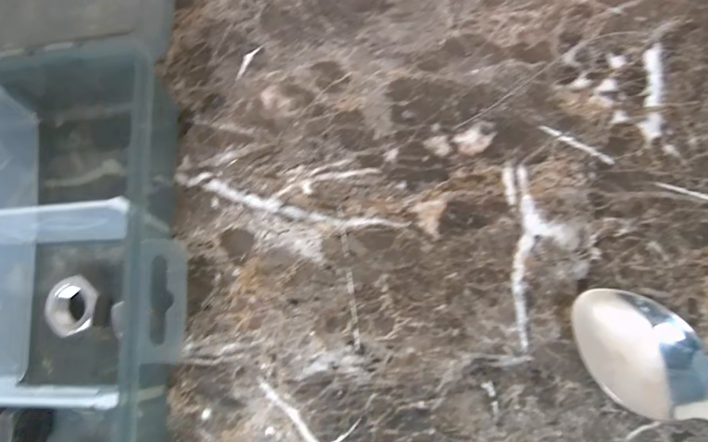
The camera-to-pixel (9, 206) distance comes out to 218 millimetres.
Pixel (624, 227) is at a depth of 226 millimetres.
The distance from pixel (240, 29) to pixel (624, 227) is 186 millimetres.
